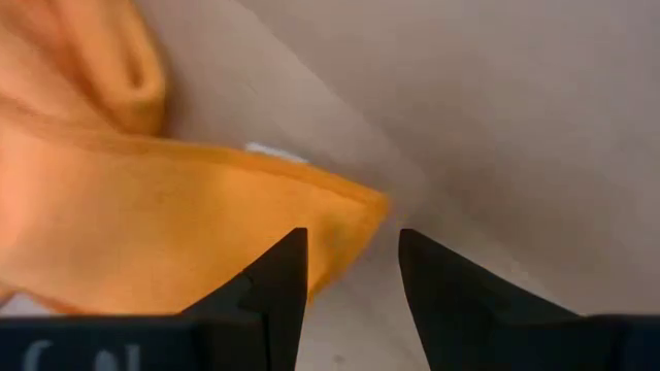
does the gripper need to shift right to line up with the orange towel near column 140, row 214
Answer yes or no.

no

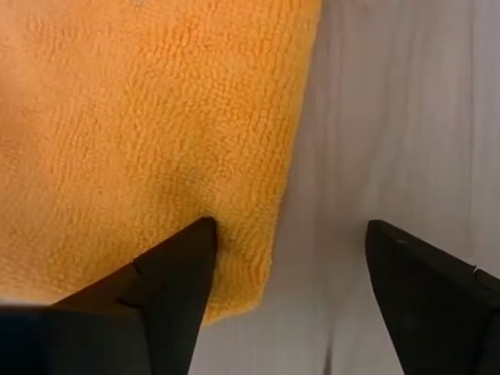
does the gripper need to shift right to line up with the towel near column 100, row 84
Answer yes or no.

no

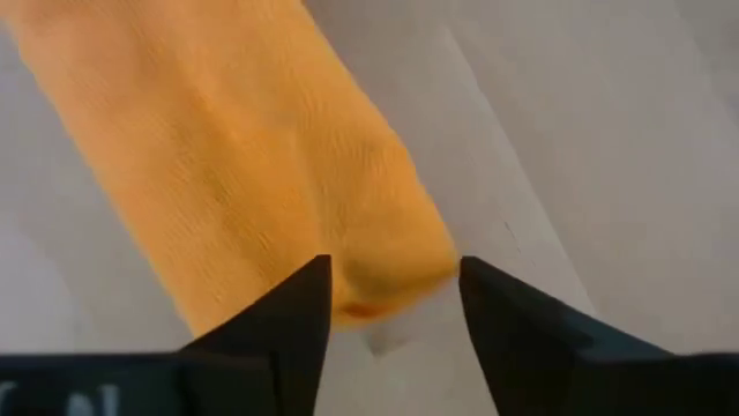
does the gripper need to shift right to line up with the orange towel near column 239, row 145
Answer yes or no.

no

